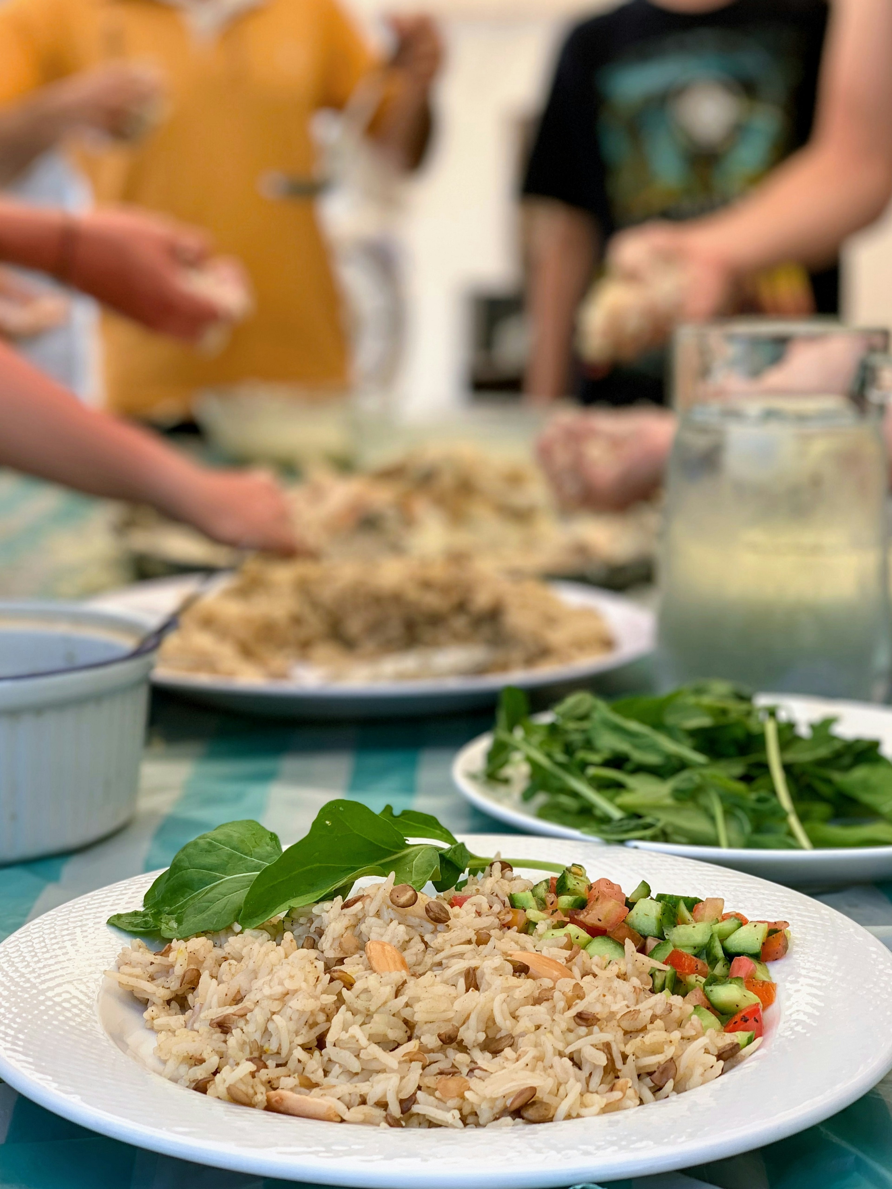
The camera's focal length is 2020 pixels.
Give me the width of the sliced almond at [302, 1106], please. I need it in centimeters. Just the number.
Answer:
0.7
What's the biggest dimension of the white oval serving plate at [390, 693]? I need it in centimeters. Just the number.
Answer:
26.1
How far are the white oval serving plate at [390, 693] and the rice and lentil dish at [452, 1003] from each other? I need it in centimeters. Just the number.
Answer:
32.8
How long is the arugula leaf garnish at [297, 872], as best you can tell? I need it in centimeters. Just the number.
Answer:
14.6
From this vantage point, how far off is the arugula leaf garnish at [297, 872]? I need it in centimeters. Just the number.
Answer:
63.5
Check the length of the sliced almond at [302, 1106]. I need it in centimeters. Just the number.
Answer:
2.1
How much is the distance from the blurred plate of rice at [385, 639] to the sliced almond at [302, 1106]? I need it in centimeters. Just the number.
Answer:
47.6
